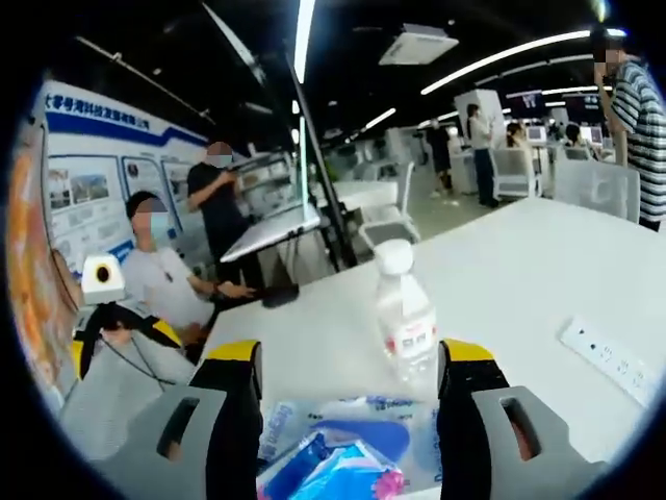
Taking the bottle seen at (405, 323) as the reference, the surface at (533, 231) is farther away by 9.9 in.
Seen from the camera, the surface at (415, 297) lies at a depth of 7.1 in.
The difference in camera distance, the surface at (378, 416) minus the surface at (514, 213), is -15.4 in.
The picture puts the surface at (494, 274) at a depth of 14.0 in.
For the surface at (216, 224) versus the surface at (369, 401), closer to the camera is the surface at (369, 401).
